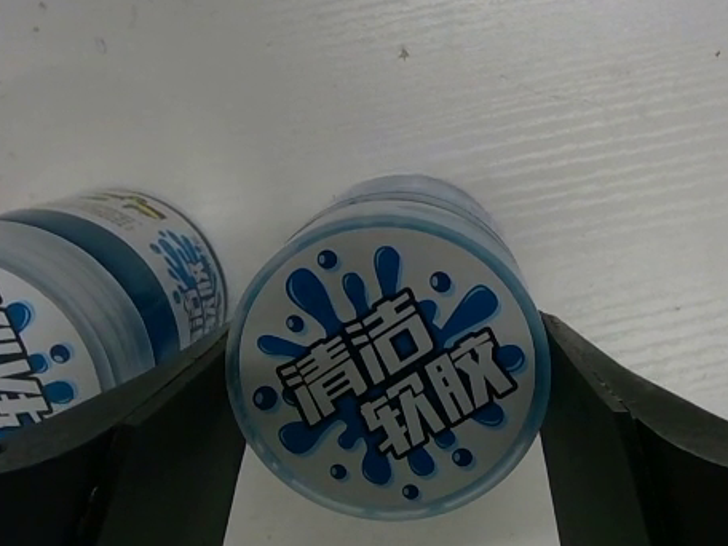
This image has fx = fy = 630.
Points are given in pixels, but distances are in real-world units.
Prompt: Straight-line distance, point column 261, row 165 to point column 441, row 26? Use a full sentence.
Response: Between point column 261, row 165 and point column 441, row 26, the distance is 6.5 cm.

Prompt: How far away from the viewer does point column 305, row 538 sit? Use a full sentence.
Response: Point column 305, row 538 lies at roughly 21.7 cm from the camera.

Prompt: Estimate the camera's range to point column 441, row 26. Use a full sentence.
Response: Looking through the camera, point column 441, row 26 is about 17.1 cm away.

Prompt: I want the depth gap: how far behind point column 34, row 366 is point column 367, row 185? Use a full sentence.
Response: Subtracting the depth of point column 34, row 366 from that of point column 367, row 185 gives 4.7 cm.

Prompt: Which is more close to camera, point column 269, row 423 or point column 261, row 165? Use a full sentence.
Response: Between point column 269, row 423 and point column 261, row 165, the one closer to the camera is point column 269, row 423.

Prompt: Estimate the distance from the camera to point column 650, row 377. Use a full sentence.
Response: In this image, the depth of point column 650, row 377 is roughly 19.1 cm.

